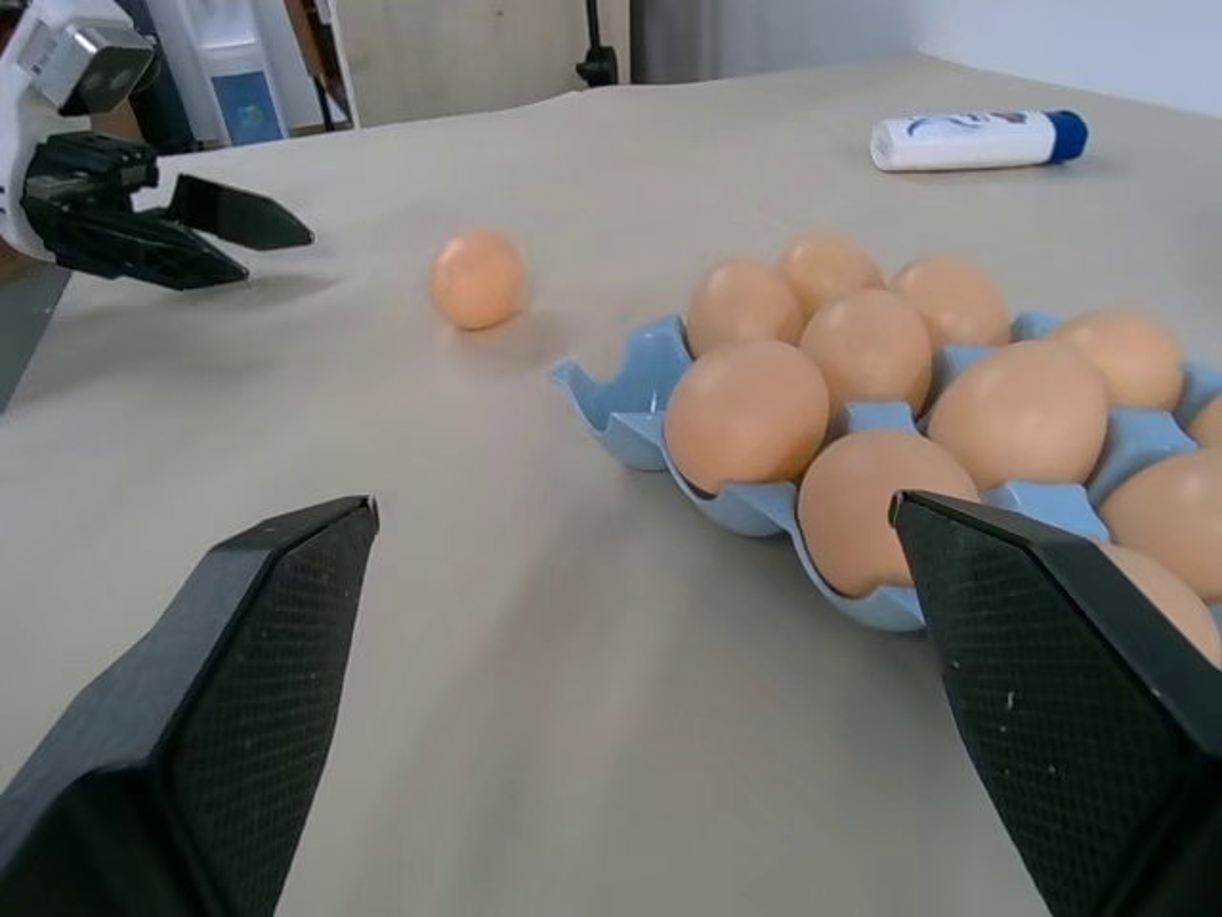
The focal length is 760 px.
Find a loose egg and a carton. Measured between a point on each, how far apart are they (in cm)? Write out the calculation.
Loose egg: at (476, 279), depth ≈ 32.3 cm
Carton: at (623, 390), depth ≈ 25.9 cm
Gap in the image plane ≈ 8.0 cm
Depth gap = 32.3 - 25.9 = 6.4 cm
Total distance = sqrt(gap in the image plane^2 + depth gap^2) = sqrt(8.0^2 + 6.4^2) = 10.2 cm
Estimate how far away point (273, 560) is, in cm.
7.3
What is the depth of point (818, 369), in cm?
21.1
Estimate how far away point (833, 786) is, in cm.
15.5
